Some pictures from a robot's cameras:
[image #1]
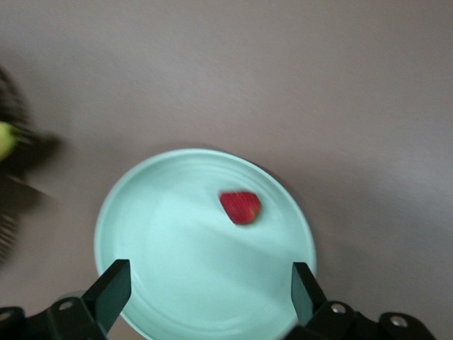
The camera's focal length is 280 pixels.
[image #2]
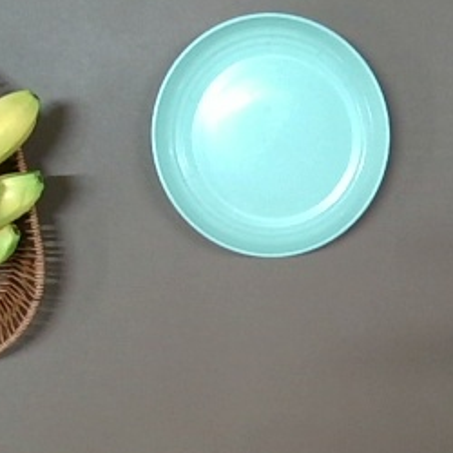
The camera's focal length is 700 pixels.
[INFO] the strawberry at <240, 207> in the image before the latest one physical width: 3.6 centimetres
